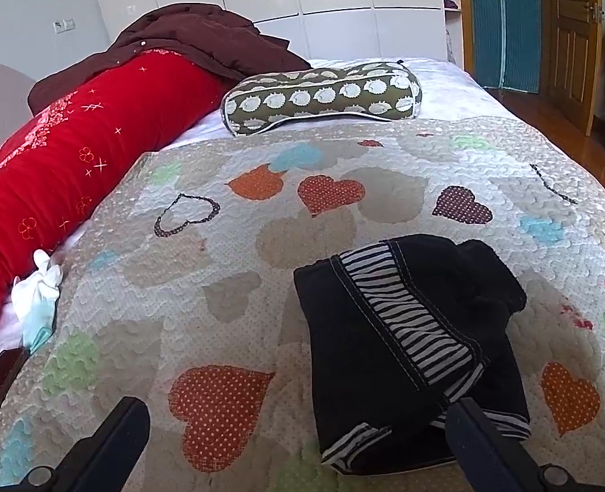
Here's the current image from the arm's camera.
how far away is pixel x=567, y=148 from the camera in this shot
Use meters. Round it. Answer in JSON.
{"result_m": 1.68}

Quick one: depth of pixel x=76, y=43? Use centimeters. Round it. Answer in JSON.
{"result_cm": 154}

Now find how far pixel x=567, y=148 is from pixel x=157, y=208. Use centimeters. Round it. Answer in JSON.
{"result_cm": 229}

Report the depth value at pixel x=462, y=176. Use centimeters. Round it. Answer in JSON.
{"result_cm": 44}

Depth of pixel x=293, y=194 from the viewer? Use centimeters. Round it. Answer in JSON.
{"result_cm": 46}

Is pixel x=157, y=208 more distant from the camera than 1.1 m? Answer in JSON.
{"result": false}

